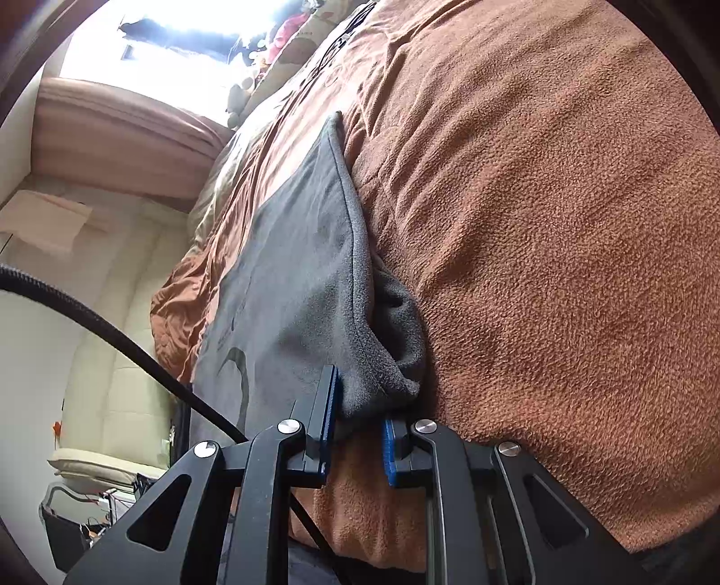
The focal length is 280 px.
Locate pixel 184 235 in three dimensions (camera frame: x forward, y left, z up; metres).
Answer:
(1.576, 1.143, 0.455)

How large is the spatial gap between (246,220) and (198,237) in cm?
66.5

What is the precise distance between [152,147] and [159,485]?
6.309 ft

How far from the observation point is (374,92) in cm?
22.0

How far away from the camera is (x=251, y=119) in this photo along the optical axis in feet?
3.457

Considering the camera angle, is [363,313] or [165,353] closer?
[363,313]

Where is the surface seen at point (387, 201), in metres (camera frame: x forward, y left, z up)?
(0.165, -0.017, 0.063)

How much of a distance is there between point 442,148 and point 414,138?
2.9cm

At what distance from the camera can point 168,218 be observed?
155.9cm

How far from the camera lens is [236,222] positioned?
0.746m

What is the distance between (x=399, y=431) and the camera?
79mm

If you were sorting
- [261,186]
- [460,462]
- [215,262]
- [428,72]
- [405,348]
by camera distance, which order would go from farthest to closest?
[215,262] > [261,186] > [428,72] > [405,348] > [460,462]

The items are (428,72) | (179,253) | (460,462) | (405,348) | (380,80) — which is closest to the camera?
(460,462)

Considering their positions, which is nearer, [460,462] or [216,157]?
[460,462]

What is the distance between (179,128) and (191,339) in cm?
123.9

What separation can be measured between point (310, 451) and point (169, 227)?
6.639ft

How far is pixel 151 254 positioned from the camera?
138.3cm

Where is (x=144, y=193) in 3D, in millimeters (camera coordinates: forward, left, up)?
(1418, 1459, 759)

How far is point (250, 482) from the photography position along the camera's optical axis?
0.054 metres

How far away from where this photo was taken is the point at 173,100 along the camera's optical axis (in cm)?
106.4

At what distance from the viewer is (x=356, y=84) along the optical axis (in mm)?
310

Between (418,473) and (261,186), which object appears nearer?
(418,473)

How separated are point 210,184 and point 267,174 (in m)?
0.968
